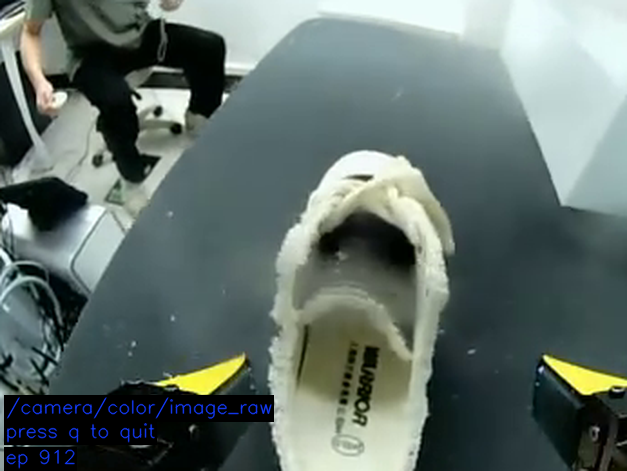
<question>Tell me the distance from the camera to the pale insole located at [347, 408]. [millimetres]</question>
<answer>199</answer>
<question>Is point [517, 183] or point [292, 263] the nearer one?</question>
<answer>point [292, 263]</answer>
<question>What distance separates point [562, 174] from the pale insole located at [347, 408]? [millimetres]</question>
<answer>316</answer>
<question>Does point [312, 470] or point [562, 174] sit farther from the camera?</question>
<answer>point [562, 174]</answer>
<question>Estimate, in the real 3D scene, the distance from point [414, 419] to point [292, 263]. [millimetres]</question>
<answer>100</answer>
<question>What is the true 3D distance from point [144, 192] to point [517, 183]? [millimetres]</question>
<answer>1374</answer>
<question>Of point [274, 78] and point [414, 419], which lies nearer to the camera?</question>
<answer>point [414, 419]</answer>
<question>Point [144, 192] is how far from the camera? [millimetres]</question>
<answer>1399</answer>
